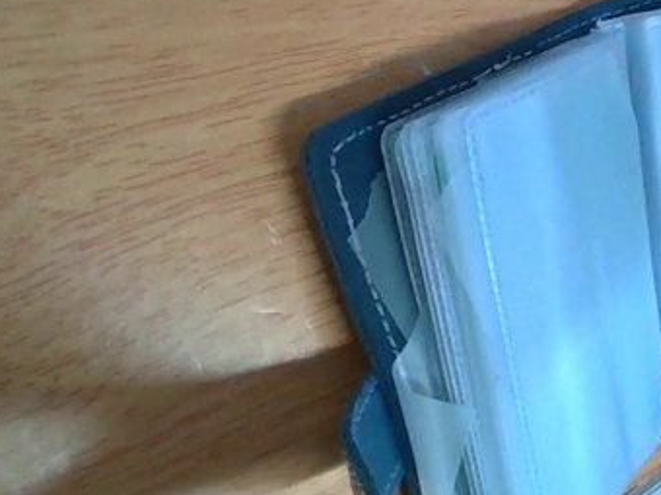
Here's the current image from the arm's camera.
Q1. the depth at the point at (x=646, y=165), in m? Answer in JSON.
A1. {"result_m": 0.156}

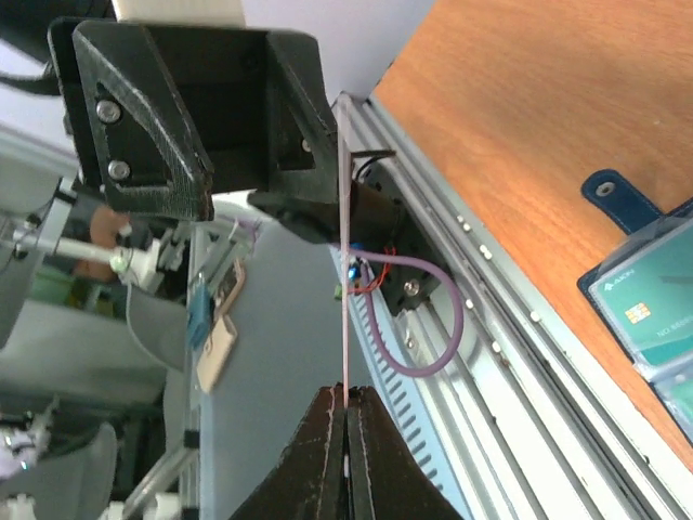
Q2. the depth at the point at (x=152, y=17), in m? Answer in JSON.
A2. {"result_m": 0.153}

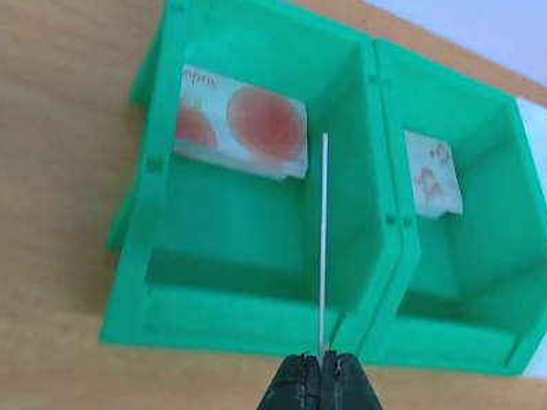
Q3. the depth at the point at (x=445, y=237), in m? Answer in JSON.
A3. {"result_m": 0.383}

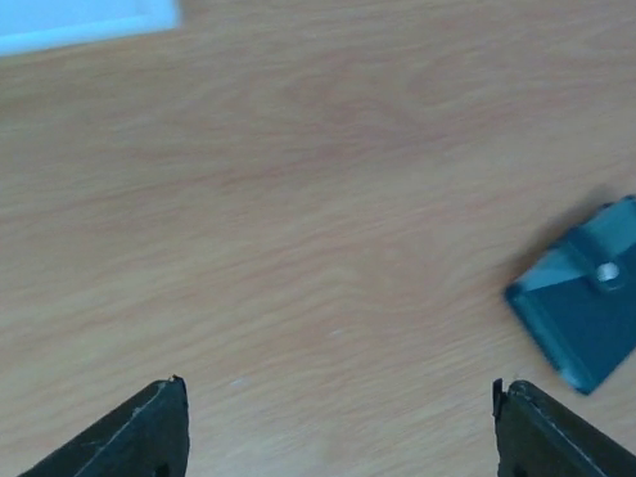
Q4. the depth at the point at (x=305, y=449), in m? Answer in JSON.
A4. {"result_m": 0.262}

